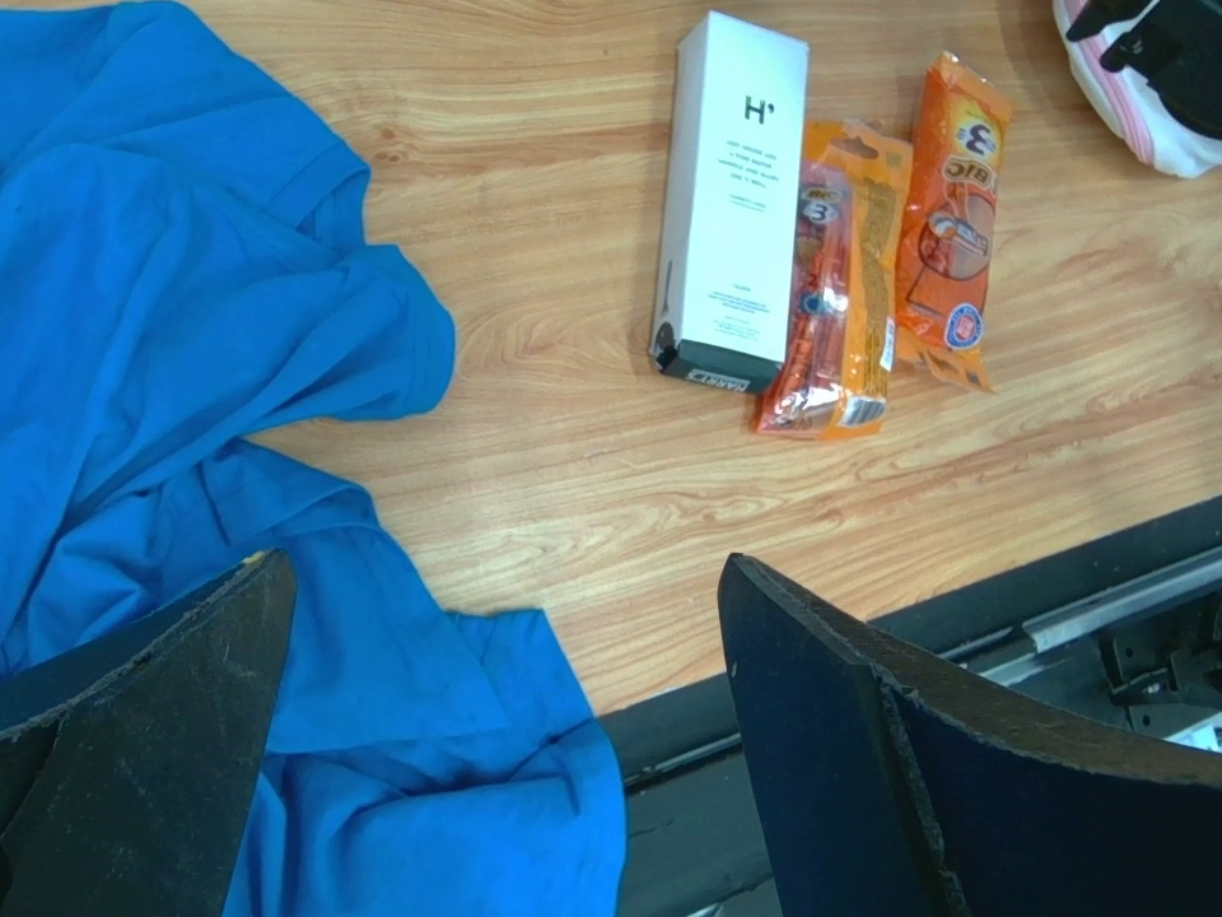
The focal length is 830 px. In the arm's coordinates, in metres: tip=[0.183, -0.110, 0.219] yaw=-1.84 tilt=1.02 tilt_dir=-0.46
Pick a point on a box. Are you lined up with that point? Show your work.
Box: at (738, 74)
Where the gripper would land if lowered straight down: (364, 565)
Error right in the image ≈ 0.167 m
Error up in the image ≈ 0.233 m
Image right, in the arm's axes = (cos(yaw), sin(yaw)) = (cos(-1.84), sin(-1.84)) = (-0.266, -0.964)
Image up, in the arm's axes = (-sin(yaw), cos(yaw)) = (0.964, -0.266)
Move = error right × image right + error up × image up = 0.167 × (-0.266, -0.964) + 0.233 × (0.964, -0.266) = (0.180, -0.223) m
Target = tip + move = (0.183, -0.110) + (0.180, -0.223) = (0.363, -0.333) m
Distance to move = √(0.180² + (-0.223)²) = 0.287 m
Lined up (within 0.02 m)? 0.287 ≥ 0.02, so no
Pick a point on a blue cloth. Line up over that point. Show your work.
Blue cloth: at (37, 282)
Where the gripper would land if lowered straight down: (364, 565)
Error right in the image ≈ -0.123 m
Error up in the image ≈ 0.101 m
Image right, in the arm's axes = (cos(yaw), sin(yaw)) = (cos(-1.84), sin(-1.84)) = (-0.266, -0.964)
Image up, in the arm's axes = (-sin(yaw), cos(yaw)) = (0.964, -0.266)
Move = error right × image right + error up × image up = -0.123 × (-0.266, -0.964) + 0.101 × (0.964, -0.266) = (0.130, 0.092) m
Target = tip + move = (0.183, -0.110) + (0.130, 0.092) = (0.313, -0.018) m
Distance to move = √(0.130² + 0.092²) = 0.159 m
Lined up before moving (within 0.02 m)? 0.159 ≥ 0.02, so no
